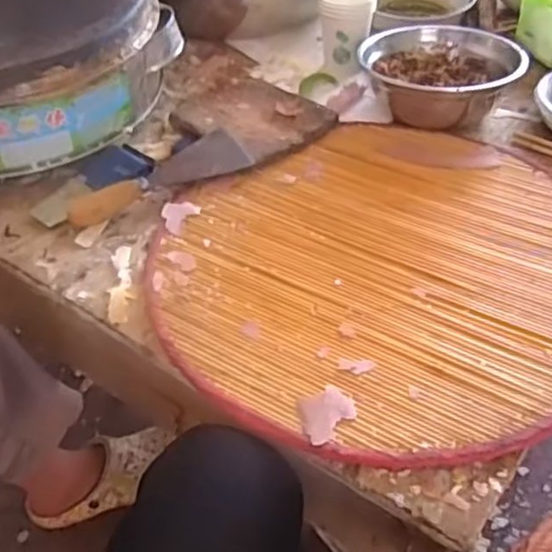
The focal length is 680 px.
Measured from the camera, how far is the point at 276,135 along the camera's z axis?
779 millimetres

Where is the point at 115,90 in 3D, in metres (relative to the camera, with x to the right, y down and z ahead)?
(-0.173, -0.200, 0.743)

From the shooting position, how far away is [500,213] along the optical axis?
2.247 ft

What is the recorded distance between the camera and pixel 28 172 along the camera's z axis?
2.399 ft

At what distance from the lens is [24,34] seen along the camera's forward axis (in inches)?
26.84

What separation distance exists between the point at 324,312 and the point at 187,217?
0.616 feet

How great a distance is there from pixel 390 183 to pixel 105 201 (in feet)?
0.97

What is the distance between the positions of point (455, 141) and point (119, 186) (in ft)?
1.23

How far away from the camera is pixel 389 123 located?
818 mm

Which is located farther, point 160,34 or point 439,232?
point 160,34

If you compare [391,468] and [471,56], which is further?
[471,56]

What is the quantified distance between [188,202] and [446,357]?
1.023 ft

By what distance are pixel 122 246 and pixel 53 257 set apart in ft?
0.22

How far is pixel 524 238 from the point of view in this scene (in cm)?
66.0

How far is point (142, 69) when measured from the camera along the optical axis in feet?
2.53

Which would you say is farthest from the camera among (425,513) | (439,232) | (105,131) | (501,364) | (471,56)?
(471,56)

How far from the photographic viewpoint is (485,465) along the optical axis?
0.50 metres

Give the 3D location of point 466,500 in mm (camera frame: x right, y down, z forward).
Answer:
(137, 161, 485)

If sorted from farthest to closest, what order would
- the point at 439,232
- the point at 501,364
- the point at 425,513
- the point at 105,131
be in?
the point at 105,131, the point at 439,232, the point at 501,364, the point at 425,513

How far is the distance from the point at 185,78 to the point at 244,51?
110 millimetres

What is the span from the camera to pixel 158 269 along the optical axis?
25.44 inches

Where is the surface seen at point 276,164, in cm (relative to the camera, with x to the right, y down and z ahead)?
(0.1, -12.1, 75.0)

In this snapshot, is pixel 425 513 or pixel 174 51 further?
pixel 174 51
